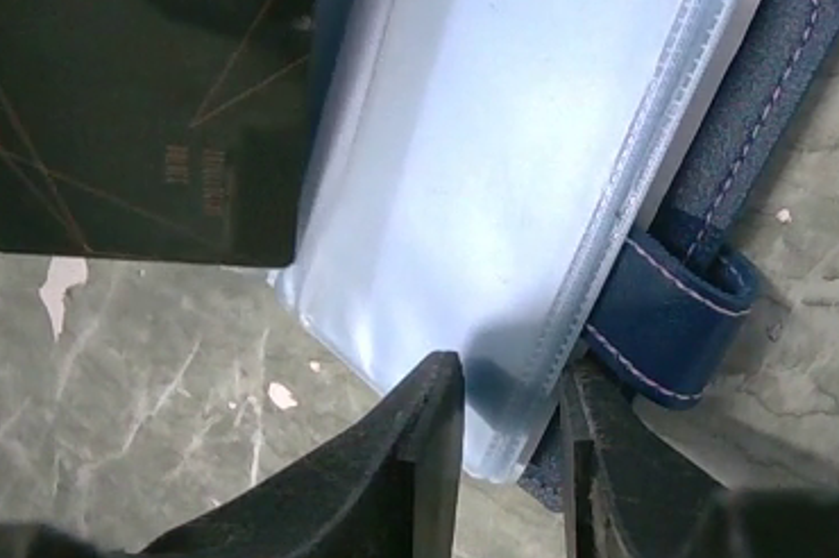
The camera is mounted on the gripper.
the dark card at (128, 41) left-right relation to gripper: left
the dark card at (128, 41) forward offset from the fingertips along the approach axis (m): 0.034
